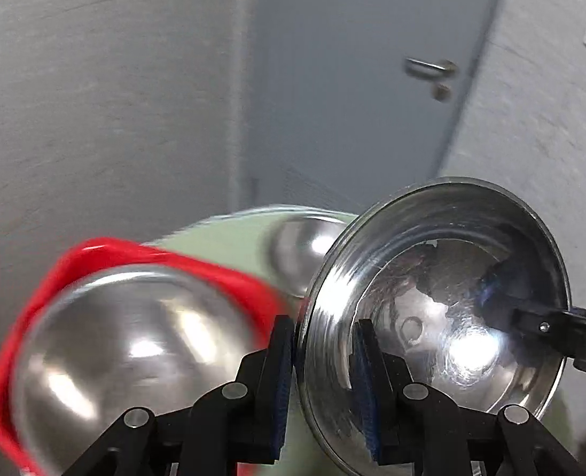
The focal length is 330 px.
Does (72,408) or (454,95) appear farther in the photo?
(454,95)

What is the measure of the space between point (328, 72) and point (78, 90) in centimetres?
86.3

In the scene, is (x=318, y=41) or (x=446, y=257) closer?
(x=446, y=257)

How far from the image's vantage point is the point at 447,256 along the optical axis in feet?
0.454

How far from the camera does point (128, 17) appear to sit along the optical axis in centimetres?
74.1

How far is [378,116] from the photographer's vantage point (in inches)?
40.63

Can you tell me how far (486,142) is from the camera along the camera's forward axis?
30.39 inches

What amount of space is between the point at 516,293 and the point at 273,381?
4.95 inches

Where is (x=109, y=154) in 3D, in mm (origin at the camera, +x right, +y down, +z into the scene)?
(-631, -284, 971)

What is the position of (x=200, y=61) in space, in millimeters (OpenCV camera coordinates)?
(-345, -633, 1027)

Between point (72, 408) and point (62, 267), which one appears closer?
point (72, 408)

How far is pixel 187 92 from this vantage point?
107.1 centimetres

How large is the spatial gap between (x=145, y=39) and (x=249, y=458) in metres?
1.126

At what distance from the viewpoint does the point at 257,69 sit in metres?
1.235

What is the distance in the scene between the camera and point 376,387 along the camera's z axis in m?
0.081

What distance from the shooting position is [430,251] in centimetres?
13.8

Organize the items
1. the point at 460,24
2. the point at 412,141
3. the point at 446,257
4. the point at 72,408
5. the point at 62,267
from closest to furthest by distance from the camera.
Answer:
the point at 446,257 → the point at 72,408 → the point at 62,267 → the point at 460,24 → the point at 412,141

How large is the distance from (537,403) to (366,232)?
12.9 cm

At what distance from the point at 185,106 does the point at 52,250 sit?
2.346 feet

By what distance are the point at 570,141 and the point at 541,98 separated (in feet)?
0.441

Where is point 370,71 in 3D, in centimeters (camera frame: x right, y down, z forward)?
(25.0, -56.0, 97.5)

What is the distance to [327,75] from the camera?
1106mm

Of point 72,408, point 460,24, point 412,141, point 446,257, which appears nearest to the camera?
point 446,257
